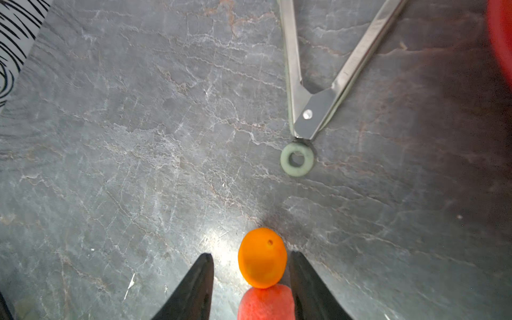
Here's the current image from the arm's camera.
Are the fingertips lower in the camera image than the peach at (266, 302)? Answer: no
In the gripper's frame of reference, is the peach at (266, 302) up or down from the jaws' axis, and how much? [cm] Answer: down: 3.2cm
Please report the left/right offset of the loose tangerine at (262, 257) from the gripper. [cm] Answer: right: 0.8cm
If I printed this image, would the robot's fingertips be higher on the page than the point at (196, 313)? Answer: yes
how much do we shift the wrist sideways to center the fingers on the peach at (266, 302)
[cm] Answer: right: 1.0cm
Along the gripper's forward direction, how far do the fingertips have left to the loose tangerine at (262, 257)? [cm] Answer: 1.2cm
